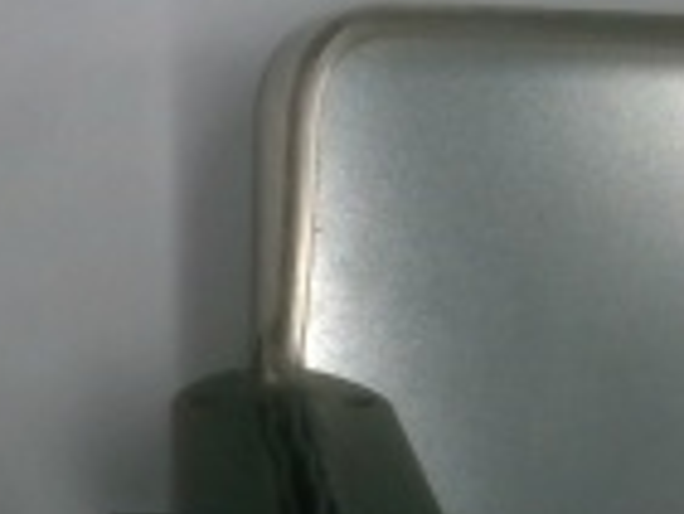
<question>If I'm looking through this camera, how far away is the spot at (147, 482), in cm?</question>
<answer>about 11.7 centimetres</answer>
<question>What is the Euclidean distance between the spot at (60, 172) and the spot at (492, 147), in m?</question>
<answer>about 0.051 metres</answer>
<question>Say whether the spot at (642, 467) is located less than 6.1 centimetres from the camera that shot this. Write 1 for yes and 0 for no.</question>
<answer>0</answer>
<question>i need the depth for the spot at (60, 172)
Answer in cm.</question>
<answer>about 11.3 centimetres</answer>
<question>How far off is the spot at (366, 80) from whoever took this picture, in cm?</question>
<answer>about 12.4 centimetres</answer>
